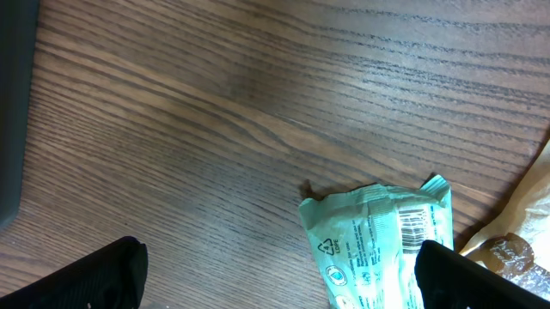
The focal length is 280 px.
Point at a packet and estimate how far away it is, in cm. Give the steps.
Location: (369, 226)
Edge pixels: (315, 258), (451, 238)
Span in the image = sqrt((451 - 315)**2 + (258 - 238)**2) = 137 px
True span ~ 7.4 cm
Depth = focal length * true span / span in the image = 280 * 7.4 / 137 = 15.1 cm
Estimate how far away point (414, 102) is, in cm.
14.9
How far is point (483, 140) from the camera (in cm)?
15.0
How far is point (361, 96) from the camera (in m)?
0.151
